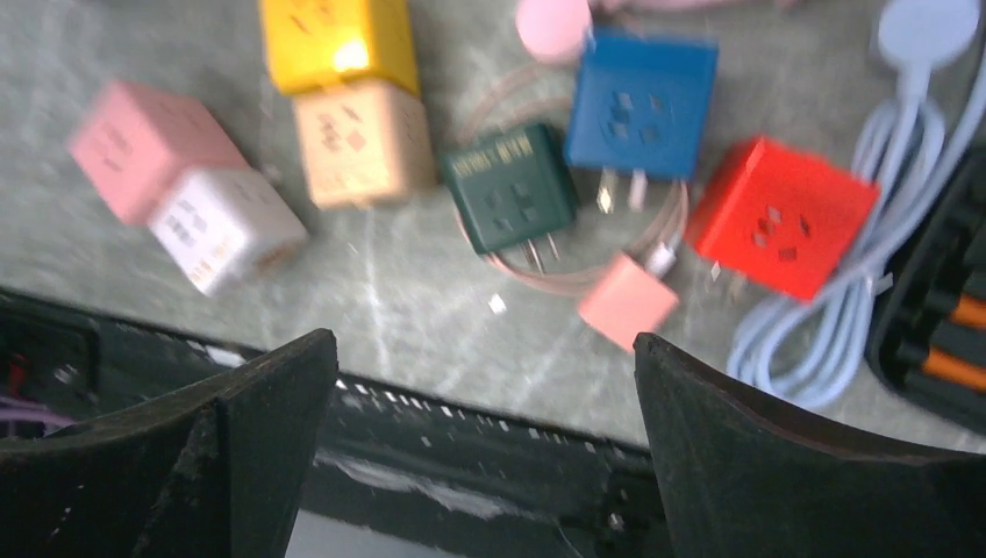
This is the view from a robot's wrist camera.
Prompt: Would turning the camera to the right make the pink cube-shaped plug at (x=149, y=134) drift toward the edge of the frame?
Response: yes

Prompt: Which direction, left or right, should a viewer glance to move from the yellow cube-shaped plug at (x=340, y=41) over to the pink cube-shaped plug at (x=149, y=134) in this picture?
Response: left

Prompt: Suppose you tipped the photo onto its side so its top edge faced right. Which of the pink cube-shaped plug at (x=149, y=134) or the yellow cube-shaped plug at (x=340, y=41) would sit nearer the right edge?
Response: the yellow cube-shaped plug

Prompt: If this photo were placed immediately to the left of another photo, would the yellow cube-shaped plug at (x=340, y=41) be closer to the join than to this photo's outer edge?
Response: no

